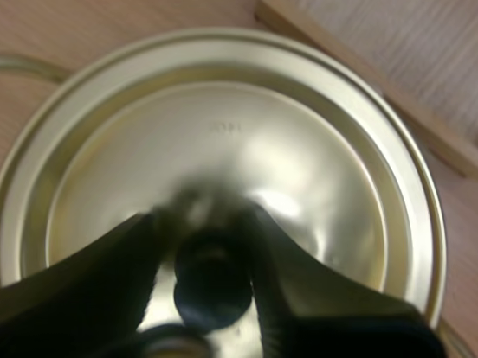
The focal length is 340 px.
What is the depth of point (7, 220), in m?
0.126
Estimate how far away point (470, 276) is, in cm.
20.4
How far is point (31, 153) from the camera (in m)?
0.127
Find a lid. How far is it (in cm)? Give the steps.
Pixel: (250, 111)
Edges: (11, 151), (432, 184)
Size in the image = √((432 - 11)² + (184 - 151)²) = 422 px
Real size ≈ 16.2 cm
Distance from the camera = focal length × real size / size in the image = 340 × 16.2 / 422 = 13.1 cm
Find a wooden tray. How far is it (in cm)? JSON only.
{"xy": [416, 15], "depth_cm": 18.8}
